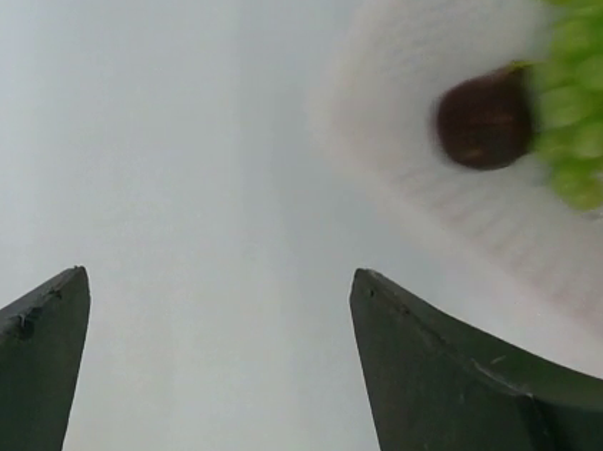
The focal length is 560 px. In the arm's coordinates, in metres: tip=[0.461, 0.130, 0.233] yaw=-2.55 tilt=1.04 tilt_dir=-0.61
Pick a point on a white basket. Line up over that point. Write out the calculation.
White basket: at (503, 247)
Going straight down, the gripper lands at: (425, 257)
Offset right in the picture: about 0.046 m
Offset up in the picture: about 0.005 m
Picture right, in the arm's axes = (cos(yaw), sin(yaw)) = (cos(-2.55), sin(-2.55)) = (-0.830, -0.558)
Picture up, in the arm's axes = (-sin(yaw), cos(yaw)) = (0.558, -0.830)
Move = offset right * picture right + offset up * picture up = 0.046 * (-0.830, -0.558) + 0.005 * (0.558, -0.830) = (-0.035, -0.030) m
New position = tip + move = (0.461, 0.130) + (-0.035, -0.030) = (0.426, 0.100) m
Length of the move = sqrt((-0.035)^2 + (-0.030)^2) = 0.046 m
Lined up before the move (within 0.02 m)? 0.046 >= 0.02, so no
